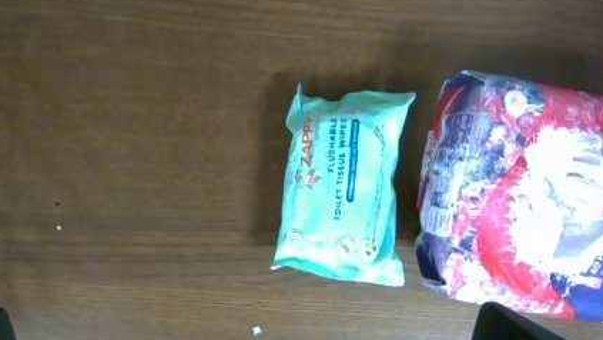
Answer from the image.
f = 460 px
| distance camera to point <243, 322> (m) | 0.318 |
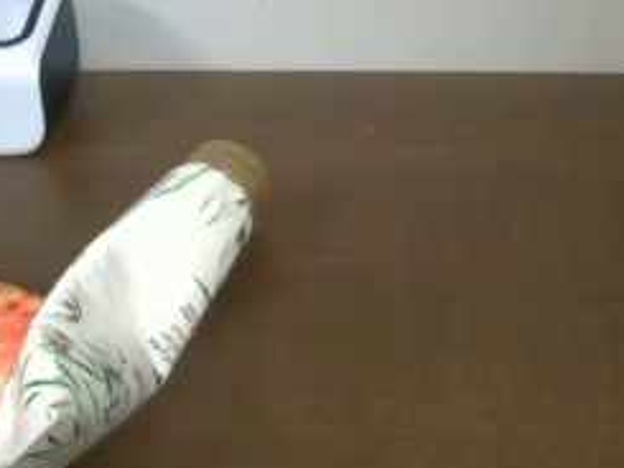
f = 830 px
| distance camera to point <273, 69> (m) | 0.632 |
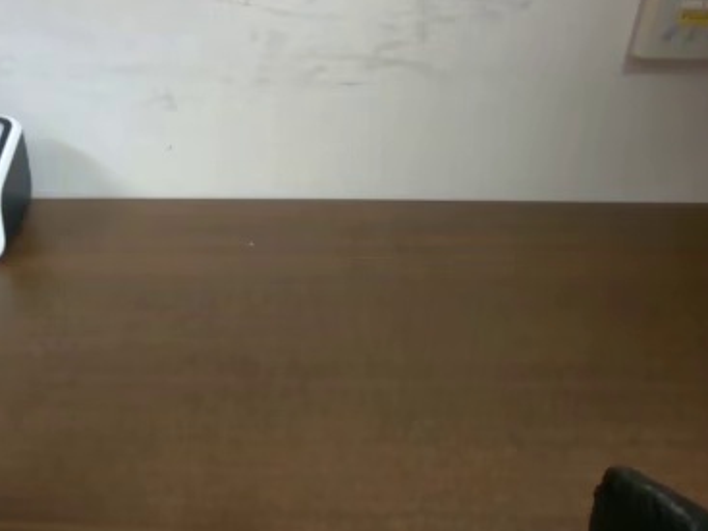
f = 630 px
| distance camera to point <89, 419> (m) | 0.335 |
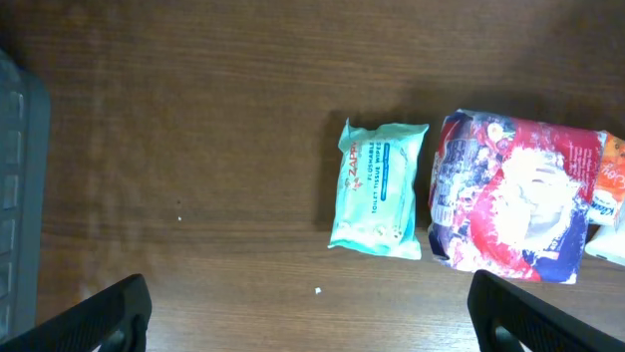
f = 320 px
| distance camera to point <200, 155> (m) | 0.316 |
